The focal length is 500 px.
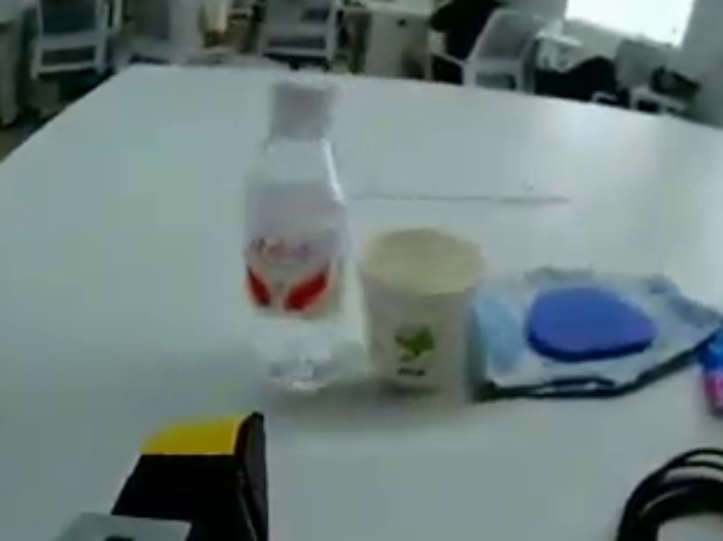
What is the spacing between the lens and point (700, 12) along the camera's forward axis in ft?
7.455

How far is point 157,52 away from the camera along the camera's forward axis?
2144mm

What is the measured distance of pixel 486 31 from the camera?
7.866ft

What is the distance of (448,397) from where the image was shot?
0.982ft

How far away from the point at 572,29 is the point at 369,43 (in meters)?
1.928

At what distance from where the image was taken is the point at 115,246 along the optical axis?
16.06 inches

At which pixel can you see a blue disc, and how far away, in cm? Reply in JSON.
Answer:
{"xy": [584, 327], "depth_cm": 34.1}

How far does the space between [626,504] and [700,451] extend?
0.053 m

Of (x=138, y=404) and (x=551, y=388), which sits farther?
(x=551, y=388)

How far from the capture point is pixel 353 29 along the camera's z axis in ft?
9.964

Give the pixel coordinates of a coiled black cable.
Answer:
(710, 532)

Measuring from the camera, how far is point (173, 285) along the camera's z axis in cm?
37.2

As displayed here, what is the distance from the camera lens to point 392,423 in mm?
282

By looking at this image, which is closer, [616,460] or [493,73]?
[616,460]

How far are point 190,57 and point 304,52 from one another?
3.308 feet

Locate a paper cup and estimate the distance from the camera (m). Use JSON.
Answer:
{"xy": [420, 308], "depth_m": 0.262}

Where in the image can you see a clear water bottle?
(292, 257)

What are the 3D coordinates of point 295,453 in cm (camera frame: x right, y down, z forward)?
(-4.2, 9.9, 26.0)

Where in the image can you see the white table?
[57,262]

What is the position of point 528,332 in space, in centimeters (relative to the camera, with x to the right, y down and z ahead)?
(11.7, 4.6, 33.8)

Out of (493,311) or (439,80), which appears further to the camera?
(439,80)

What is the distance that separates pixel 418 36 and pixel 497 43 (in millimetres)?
668
